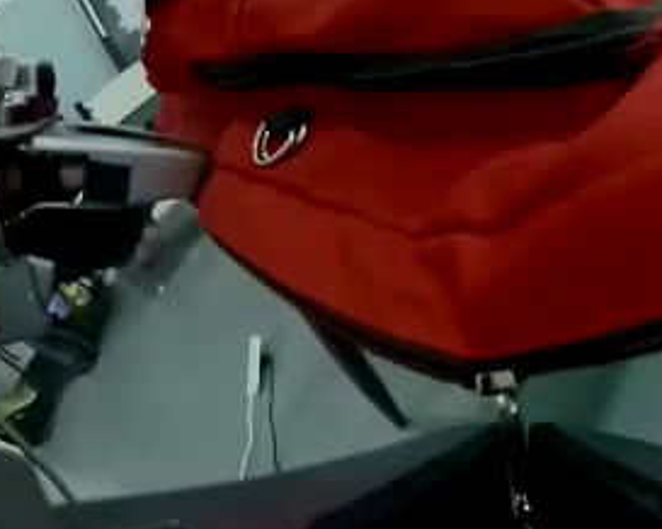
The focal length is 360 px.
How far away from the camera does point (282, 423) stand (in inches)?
44.44

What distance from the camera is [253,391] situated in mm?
1256

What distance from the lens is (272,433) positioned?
1135 mm

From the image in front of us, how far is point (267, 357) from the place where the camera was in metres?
1.296

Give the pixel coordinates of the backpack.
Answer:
[537,139]
